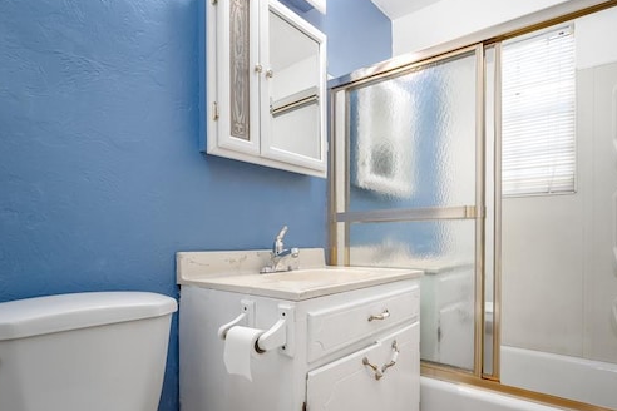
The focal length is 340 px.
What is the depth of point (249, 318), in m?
0.843
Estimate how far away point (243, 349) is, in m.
0.827
